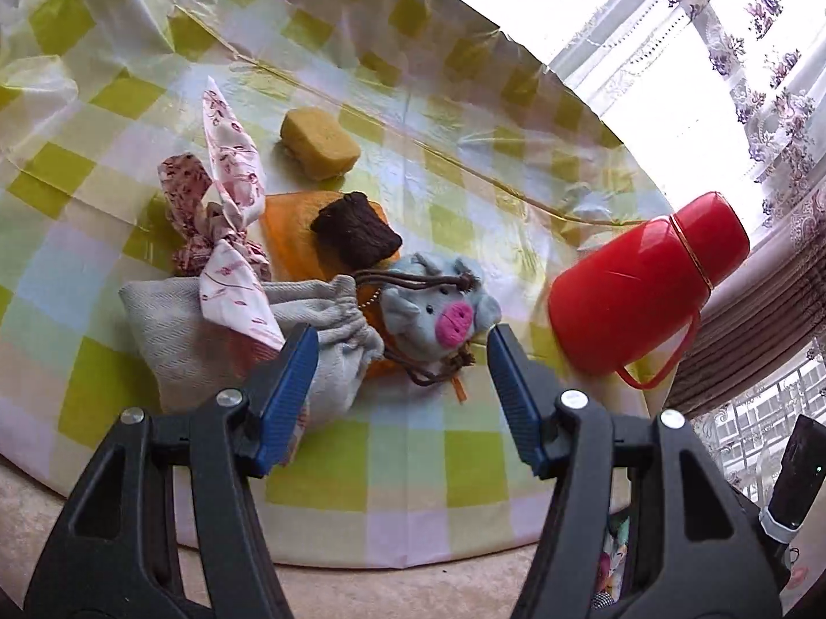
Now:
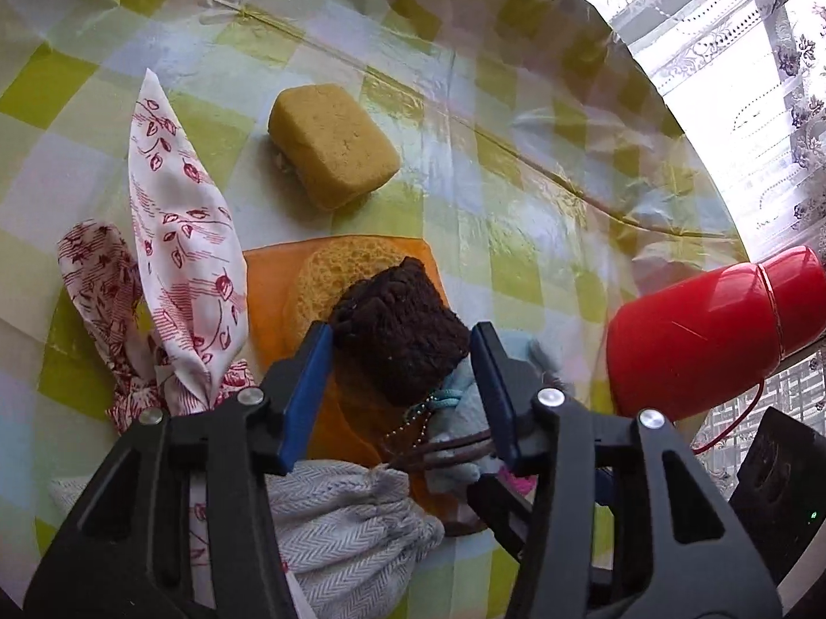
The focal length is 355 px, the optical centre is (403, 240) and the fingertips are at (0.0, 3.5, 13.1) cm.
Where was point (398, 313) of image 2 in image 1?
[353, 209]
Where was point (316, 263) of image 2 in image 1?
[308, 200]
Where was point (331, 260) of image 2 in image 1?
[316, 200]
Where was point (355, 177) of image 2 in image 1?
[333, 155]
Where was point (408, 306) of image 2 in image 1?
[359, 208]
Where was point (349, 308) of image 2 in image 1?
[325, 207]
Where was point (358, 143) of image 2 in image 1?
[335, 139]
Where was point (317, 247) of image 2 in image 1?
[308, 195]
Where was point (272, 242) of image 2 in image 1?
[282, 192]
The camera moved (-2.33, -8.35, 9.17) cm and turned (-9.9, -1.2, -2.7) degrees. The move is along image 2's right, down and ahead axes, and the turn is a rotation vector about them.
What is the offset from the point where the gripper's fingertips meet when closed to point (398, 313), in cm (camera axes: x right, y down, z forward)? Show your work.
Same point in image 1: (353, 209)
Lens distortion: small
Without the rotation = (353, 209) rotated by (9.9, 1.2, 2.7) degrees = (362, 144)
Disparity in y = 144 − 313 = -169 px
Pixels from centre = 144 − 240 = -96 px
Depth = (focal length × move down − pixels from centre × move ahead) ÷ disparity = (355 × (-8.35) − (-96) × 9.17) ÷ (-169) = (-2964.25 − (-880.32)) ÷ (-169) = -2083.93 ÷ (-169) = 12.3 cm
Right of the camera = (x − centre x) × depth ÷ focal length = (398 − 403) × 12.3 ÷ 355 = -0.2 cm
Down from the camera = (y − centre y) × depth ÷ focal length = (313 − 240) × 12.3 ÷ 355 = 2.5 cm
From the fingertips = (right, down, depth) − fingertips = (-0.2, 2.5, 12.3) − (0.0, 3.5, 13.1) = (-0.2, -1.0, -0.8) cm
Between the fingers? maybe
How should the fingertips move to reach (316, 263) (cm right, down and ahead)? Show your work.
Same point in image 1: (308, 200)
Lens distortion: small
Without the rotation = (308, 200) rotated by (9.9, 1.2, 2.7) degrees = (316, 132)
Disparity in y = 132 − 263 = -131 px
Pixels from centre = 132 − 240 = -108 px
Depth = (focal length × move down − pixels from centre × move ahead) ÷ disparity = (355 × (-8.35) − (-108) × 9.17) ÷ (-131) = (-2964.25 − (-990.36)) ÷ (-131) = -1973.89 ÷ (-131) = 15.1 cm
Right of the camera = (x − centre x) × depth ÷ focal length = (316 − 403) × 15.1 ÷ 355 = -3.7 cm
Down from the camera = (y − centre y) × depth ÷ focal length = (263 − 240) × 15.1 ÷ 355 = 1.0 cm
From the fingertips = (right, down, depth) − fingertips = (-3.7, 1.0, 15.1) − (0.0, 3.5, 13.1) = (-3.7, -2.5, 2.0) cm
Between the fingers? no
